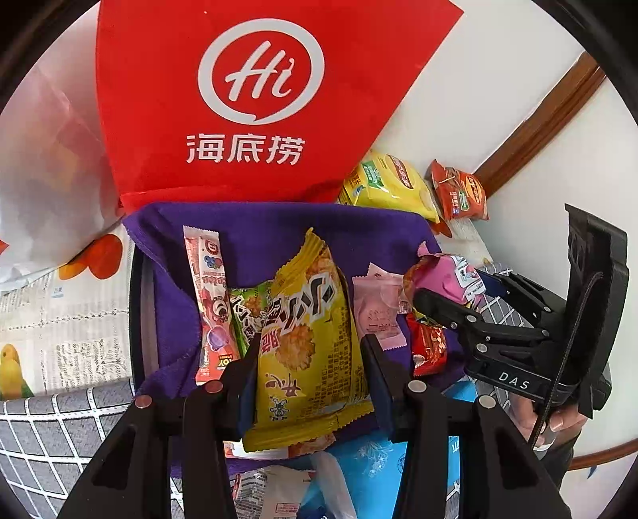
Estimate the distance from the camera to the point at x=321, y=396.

Approx. 9.0 cm.

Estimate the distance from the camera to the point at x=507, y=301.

Approx. 16.7 cm.

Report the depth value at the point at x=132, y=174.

Approx. 14.3 cm.

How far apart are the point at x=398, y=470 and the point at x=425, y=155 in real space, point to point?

Approx. 47.9 cm.

